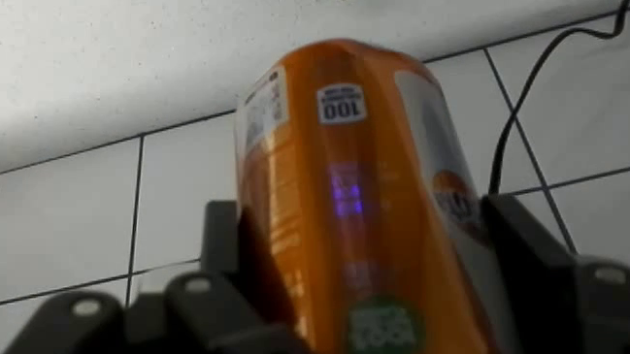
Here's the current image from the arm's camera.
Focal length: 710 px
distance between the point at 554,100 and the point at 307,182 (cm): 63.3
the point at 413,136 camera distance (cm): 15.4
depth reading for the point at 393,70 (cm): 16.7
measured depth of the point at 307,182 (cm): 14.7
